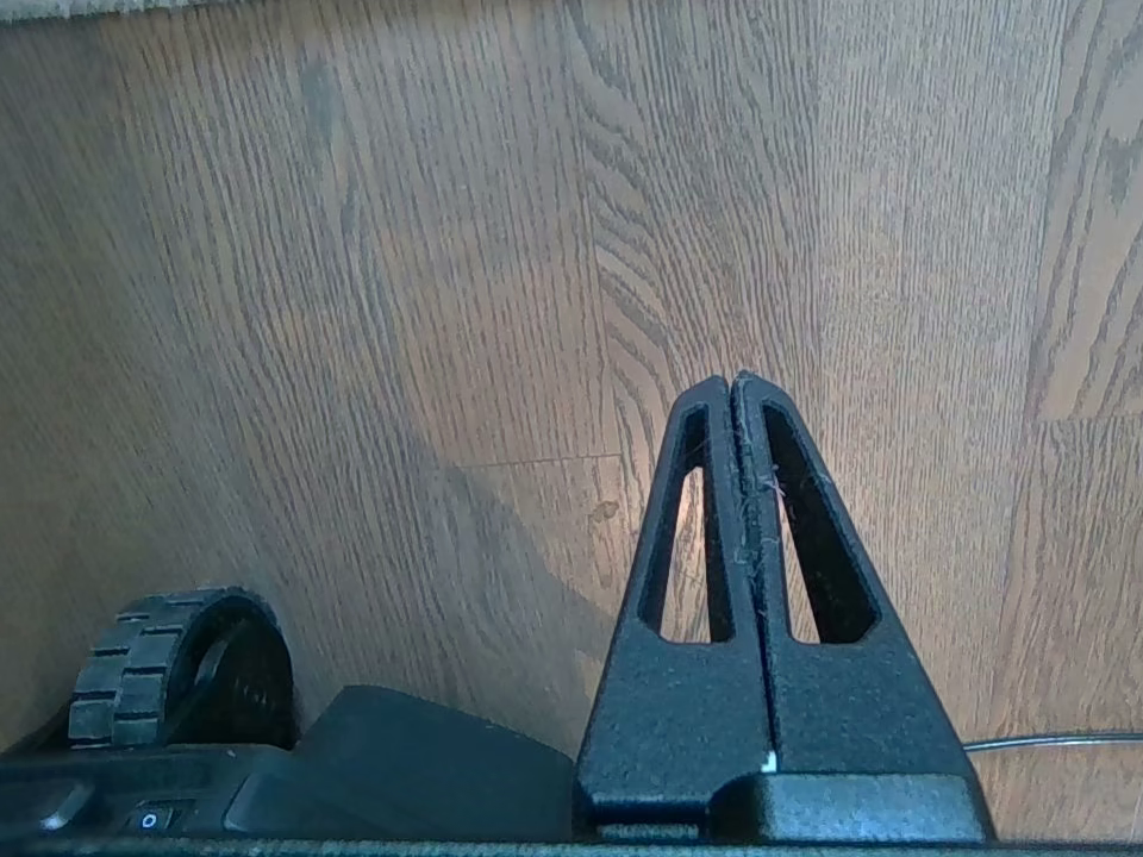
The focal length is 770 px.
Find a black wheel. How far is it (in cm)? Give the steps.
Position in the image: (182, 682)
Edges: (83, 668), (289, 667)
Size in the image = √((289 - 83)² + (668 - 667)²) = 206 px
Real size ≈ 12.1 cm
Distance from the camera = focal length · real size / size in the image = 770 · 12.1 / 206 = 45.2 cm
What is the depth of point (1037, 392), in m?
0.461
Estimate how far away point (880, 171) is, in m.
0.413
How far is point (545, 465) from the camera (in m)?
0.490
